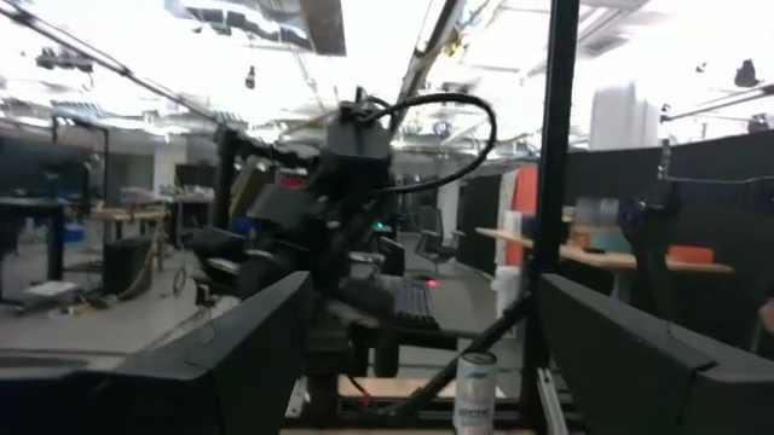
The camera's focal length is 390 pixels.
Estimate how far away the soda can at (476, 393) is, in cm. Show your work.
Real span ≈ 5.5 cm
Opposite edges: (456, 392), (495, 395)
Span in the image = √((495 − 456)² + (395 − 392)²) = 39 px
Depth = focal length × real span / span in the image = 390 × 5.5 / 39 = 55.0 cm
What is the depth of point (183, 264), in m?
4.712
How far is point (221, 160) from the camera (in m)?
1.096
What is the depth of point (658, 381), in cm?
6.5
